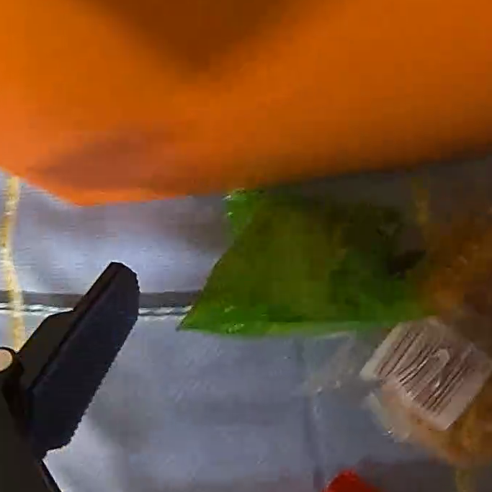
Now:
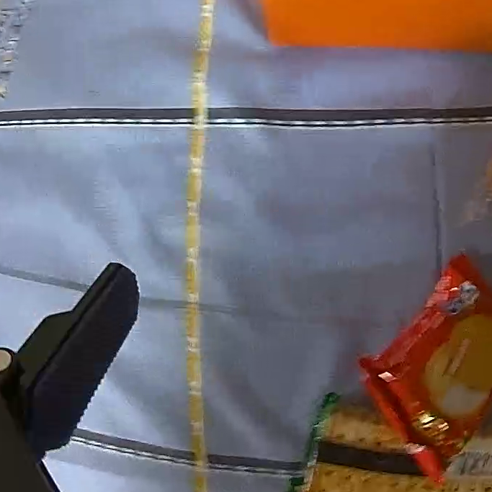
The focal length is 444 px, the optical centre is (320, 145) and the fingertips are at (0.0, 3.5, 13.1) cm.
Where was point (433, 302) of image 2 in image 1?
out of view
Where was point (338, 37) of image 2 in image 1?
[149, 190]
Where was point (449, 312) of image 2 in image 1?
out of view
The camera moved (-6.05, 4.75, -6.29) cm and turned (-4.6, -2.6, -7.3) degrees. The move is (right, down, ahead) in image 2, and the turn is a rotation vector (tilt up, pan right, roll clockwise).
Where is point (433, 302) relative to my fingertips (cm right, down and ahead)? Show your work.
Match in image 1: out of view, so can't triangulate
Depth by eye ~ 16.9 cm
Right of the camera ~ 4.6 cm
Down from the camera ~ 6.4 cm
Offset = (right, down, depth) - fingertips = (4.6, 6.4, 16.9) - (0.0, 3.5, 13.1) = (4.6, 2.9, 3.8) cm
Between the fingers? no
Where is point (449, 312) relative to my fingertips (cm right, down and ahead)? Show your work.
Match in image 1: out of view, so can't triangulate
Depth by eye ~ 16.3 cm
Right of the camera ~ 5.2 cm
Down from the camera ~ 6.7 cm
Offset = (right, down, depth) - fingertips = (5.2, 6.7, 16.3) - (0.0, 3.5, 13.1) = (5.2, 3.2, 3.2) cm
Between the fingers? no
